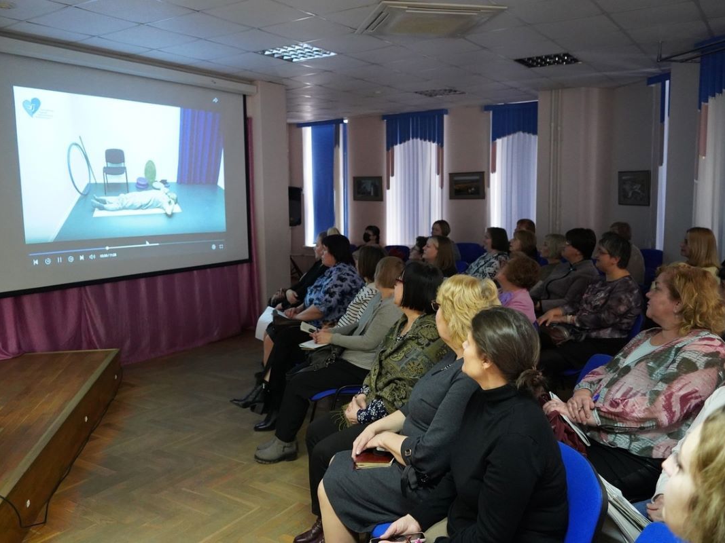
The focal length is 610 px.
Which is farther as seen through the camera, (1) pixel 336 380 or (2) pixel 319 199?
(2) pixel 319 199

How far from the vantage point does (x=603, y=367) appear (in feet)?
10.0

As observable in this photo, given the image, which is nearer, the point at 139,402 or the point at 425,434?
the point at 425,434

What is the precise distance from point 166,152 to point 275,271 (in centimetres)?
216

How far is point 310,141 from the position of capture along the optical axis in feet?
39.8

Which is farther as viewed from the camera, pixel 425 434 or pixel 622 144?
pixel 622 144

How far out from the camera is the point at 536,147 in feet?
31.4

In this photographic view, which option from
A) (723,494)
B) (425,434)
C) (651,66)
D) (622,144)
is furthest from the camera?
(622,144)

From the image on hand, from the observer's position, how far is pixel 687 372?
2437 millimetres

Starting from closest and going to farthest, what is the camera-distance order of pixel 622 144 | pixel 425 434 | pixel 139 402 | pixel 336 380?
1. pixel 425 434
2. pixel 336 380
3. pixel 139 402
4. pixel 622 144

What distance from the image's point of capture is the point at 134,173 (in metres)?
6.42

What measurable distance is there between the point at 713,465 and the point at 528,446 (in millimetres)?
683

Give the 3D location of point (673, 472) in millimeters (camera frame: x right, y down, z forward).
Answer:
(596, 386, 1173)

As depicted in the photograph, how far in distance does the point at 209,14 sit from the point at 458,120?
6194 mm

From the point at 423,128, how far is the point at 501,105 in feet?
4.67

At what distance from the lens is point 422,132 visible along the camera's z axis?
10.7 meters

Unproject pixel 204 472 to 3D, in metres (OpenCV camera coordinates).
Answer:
(-0.99, 1.26, 3.84)

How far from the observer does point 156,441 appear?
4.34 metres

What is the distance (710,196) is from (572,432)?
4861 millimetres

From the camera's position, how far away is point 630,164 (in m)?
8.42

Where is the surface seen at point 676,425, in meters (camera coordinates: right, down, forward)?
(1.24, 0.61, 2.42)

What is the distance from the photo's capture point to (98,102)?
598cm

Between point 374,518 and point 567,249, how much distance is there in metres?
3.72
